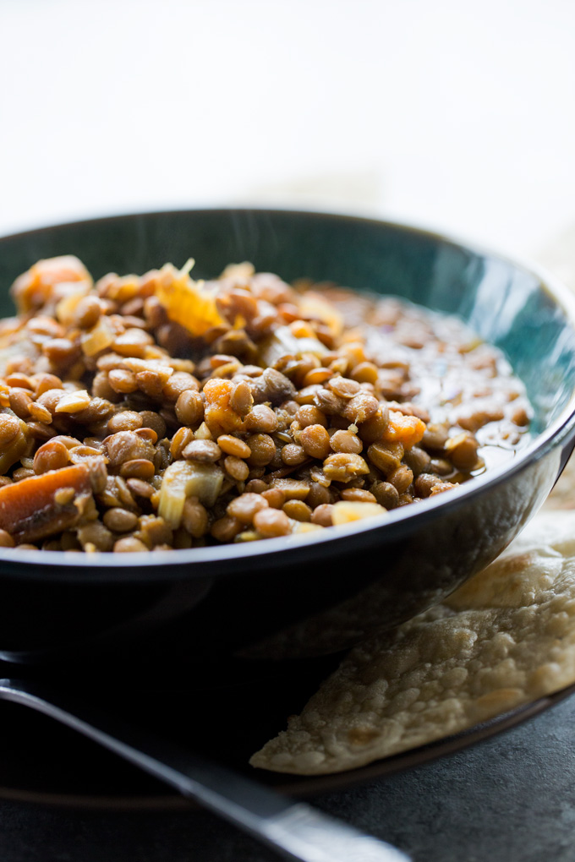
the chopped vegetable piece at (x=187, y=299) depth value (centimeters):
24
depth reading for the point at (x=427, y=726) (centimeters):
19
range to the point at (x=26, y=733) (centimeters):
20
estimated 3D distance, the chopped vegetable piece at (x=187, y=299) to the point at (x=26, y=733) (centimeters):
9
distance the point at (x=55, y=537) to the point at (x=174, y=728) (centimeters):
4
